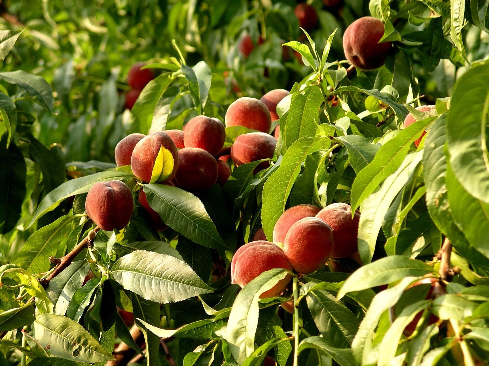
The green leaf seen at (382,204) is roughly four centimetres across.
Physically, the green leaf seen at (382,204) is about thirteen centimetres in length.
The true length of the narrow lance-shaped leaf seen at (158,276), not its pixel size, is twelve centimetres.
